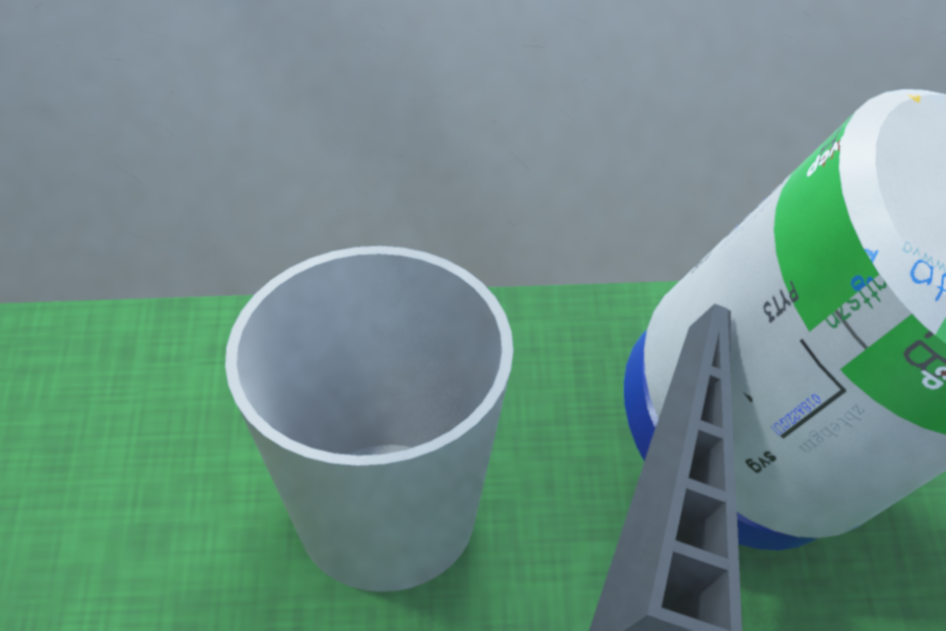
[request] Between the cup @ x=374, y=391 and the jar @ x=826, y=329, how far is it?
A) 6.4 inches
B) 26.7 inches
C) 13.1 inches
[reply] A) 6.4 inches
[request] Confirm or deny: the cup is wider than 5 inches.
A) No
B) Yes
[reply] A) No
[request] Give me the range from the camera to the cup.
A) 19.5 inches
B) 29.5 inches
[reply] A) 19.5 inches
